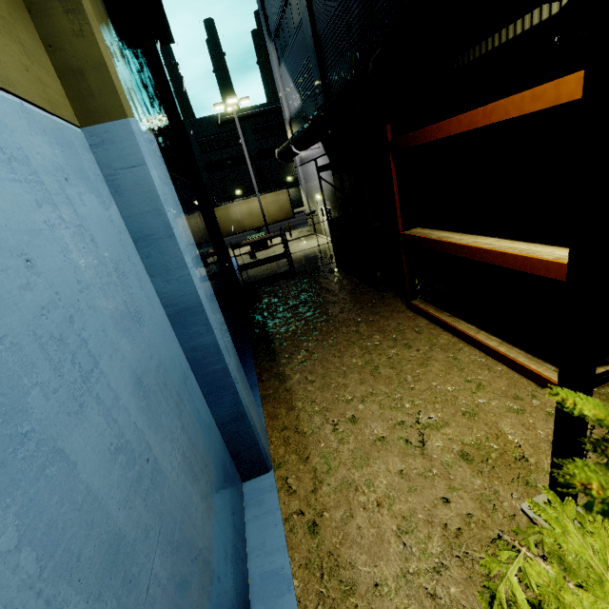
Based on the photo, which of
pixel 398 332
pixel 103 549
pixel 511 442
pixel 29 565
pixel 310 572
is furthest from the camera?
pixel 398 332

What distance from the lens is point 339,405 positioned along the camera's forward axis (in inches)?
233

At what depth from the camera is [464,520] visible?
11.9 ft

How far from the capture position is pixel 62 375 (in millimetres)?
1624

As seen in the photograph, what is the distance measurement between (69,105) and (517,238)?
666 cm

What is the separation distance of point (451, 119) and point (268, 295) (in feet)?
30.4

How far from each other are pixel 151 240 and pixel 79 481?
255 cm

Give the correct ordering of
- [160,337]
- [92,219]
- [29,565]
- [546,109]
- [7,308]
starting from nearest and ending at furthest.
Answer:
1. [29,565]
2. [7,308]
3. [92,219]
4. [160,337]
5. [546,109]

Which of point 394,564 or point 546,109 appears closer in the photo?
point 394,564

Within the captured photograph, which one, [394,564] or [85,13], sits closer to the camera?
[85,13]

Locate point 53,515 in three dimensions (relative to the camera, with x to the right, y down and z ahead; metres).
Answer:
(-1.07, 0.90, 1.30)

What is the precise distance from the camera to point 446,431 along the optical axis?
15.8 ft

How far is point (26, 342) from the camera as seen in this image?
4.78ft

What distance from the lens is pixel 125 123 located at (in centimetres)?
302

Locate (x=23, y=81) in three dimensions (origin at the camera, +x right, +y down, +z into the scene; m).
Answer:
(-2.02, -1.60, 2.19)

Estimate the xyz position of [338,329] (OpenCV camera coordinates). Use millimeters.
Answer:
(972, 725, 8758)

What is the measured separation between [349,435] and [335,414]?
23.0 inches

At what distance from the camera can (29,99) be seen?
2.20 meters

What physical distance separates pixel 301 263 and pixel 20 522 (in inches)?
630

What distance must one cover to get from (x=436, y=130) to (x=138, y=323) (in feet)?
19.5

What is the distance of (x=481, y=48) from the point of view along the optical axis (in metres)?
6.34

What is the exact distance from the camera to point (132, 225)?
332 centimetres
